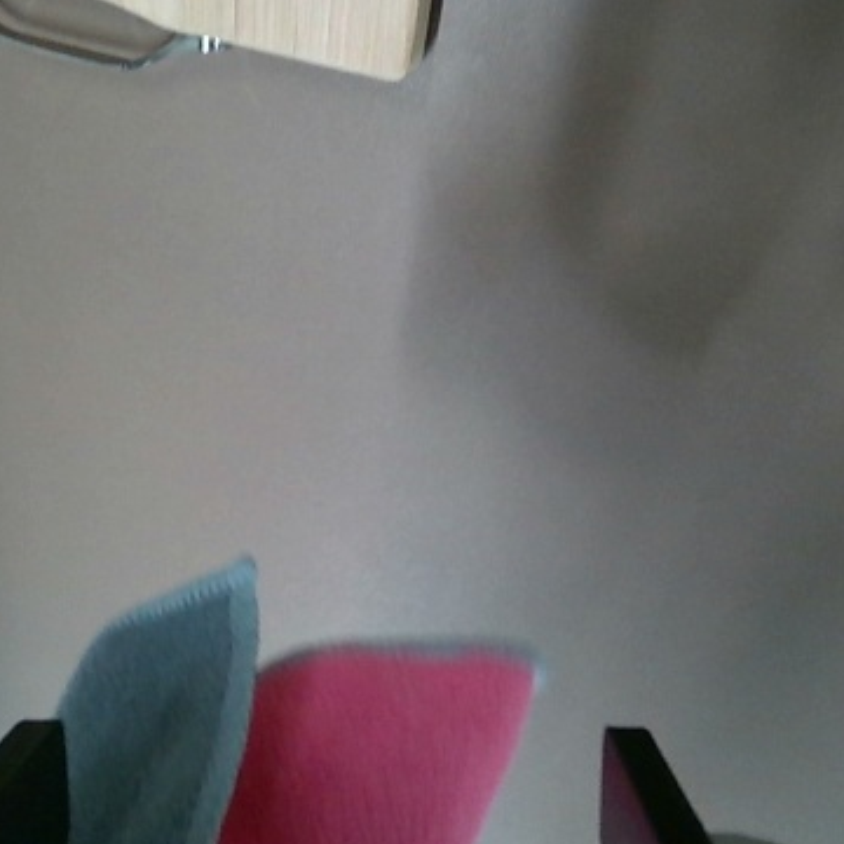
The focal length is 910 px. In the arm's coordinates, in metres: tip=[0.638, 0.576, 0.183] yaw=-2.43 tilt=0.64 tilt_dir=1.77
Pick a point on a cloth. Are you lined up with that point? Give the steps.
Cloth: pixel (352, 810)
Where the gripper would land if it went straight down: (550, 276)
Error right in the picture ≈ 0.003 m
Error up in the picture ≈ -0.018 m
Picture right, in the arm's axes = (cos(yaw), sin(yaw)) = (cos(-2.43), sin(-2.43)) = (-0.757, -0.653)
Picture up, in the arm's axes = (-sin(yaw), cos(yaw)) = (0.653, -0.757)
Move = error right × picture right + error up × picture up = 0.003 × (-0.757, -0.653) + (-0.018) × (0.653, -0.757) = (-0.014, 0.012) m
New position = tip + move = (0.638, 0.576) + (-0.014, 0.012) = (0.624, 0.588) m
Distance to move = √((-0.014)² + 0.012²) = 0.018 m
Lined up (within 0.02 m)? 0.018 < 0.02, so yes
